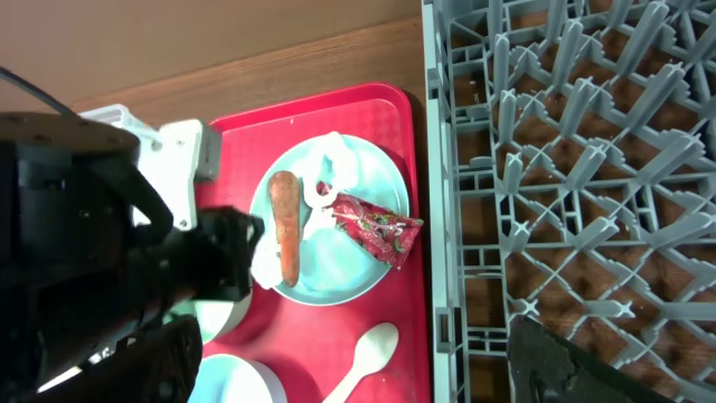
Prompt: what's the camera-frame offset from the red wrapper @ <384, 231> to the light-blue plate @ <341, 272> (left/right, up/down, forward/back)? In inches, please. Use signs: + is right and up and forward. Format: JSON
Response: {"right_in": -1.6, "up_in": -1.8, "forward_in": 1.4}

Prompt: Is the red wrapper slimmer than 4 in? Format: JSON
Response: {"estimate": true}

